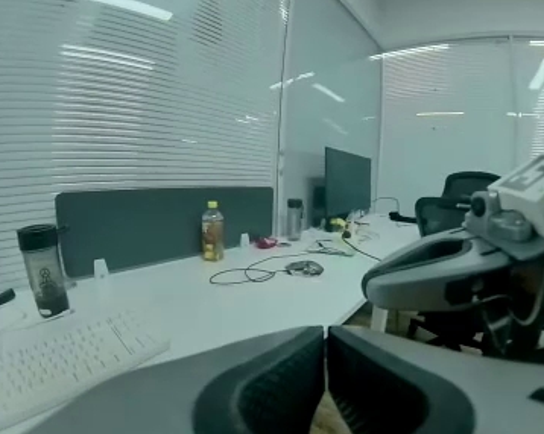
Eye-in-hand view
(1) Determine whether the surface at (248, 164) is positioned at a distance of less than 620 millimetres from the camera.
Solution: no
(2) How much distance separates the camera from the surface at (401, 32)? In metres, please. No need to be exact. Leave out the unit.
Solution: 1.52
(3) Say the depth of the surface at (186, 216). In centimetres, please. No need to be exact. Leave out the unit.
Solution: 81
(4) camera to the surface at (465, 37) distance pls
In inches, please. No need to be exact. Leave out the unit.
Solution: 45
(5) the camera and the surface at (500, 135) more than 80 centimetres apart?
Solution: yes
